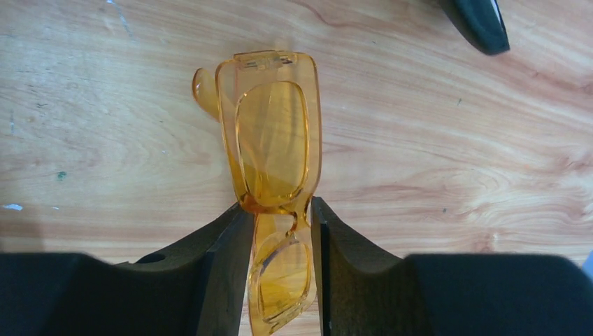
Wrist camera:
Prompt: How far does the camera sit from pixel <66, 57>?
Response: About 11.9 cm.

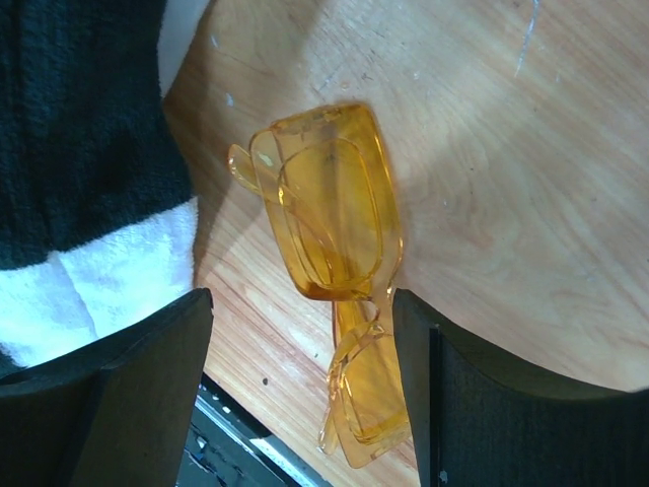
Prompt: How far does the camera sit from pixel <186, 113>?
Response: About 17.6 cm.

